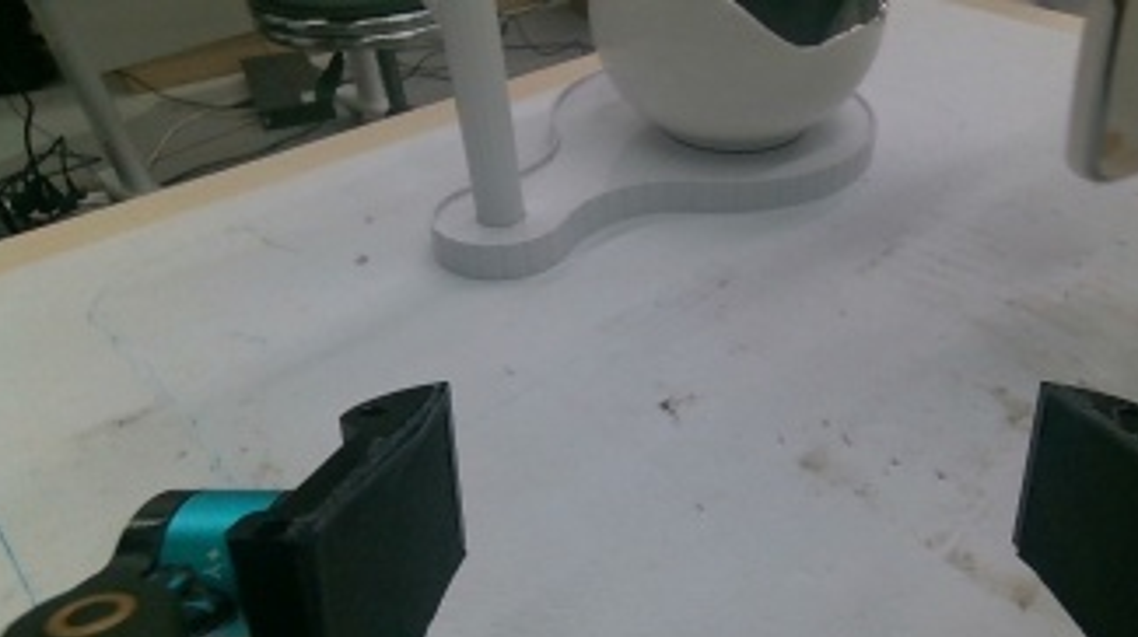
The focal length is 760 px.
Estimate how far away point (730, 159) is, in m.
0.36
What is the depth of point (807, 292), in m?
0.31
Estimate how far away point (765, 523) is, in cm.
22.0
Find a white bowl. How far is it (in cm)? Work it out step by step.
Position in the image: (737, 89)
Opposite edges: (611, 75), (863, 75)
Span in the image = 863 − 611 = 252 px
True span ≈ 11.3 cm
Distance = focal length × true span / span in the image = 760 × 11.3 / 252 = 34.1 cm
